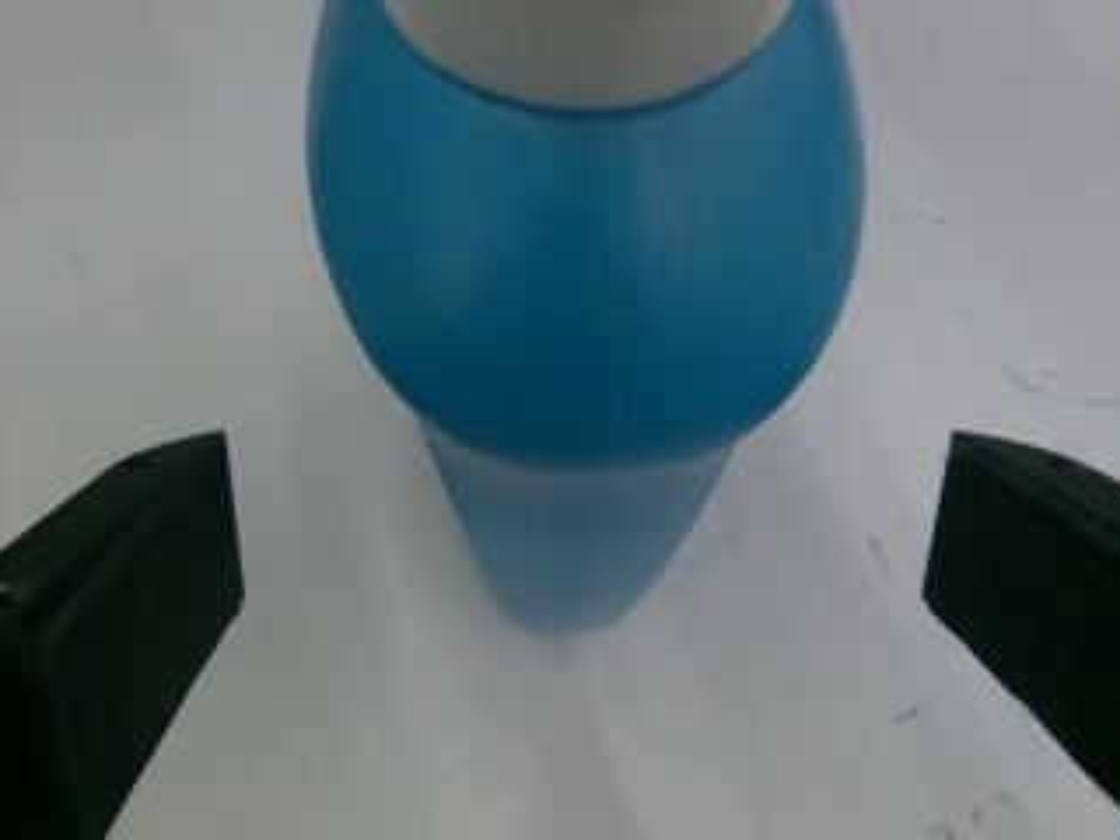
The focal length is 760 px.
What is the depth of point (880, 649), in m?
0.20
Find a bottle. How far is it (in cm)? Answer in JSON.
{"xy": [586, 155], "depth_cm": 5.4}
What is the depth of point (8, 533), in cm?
22.5
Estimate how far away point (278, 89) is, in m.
0.28
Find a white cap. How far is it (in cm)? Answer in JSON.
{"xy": [558, 54], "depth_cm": 4.8}
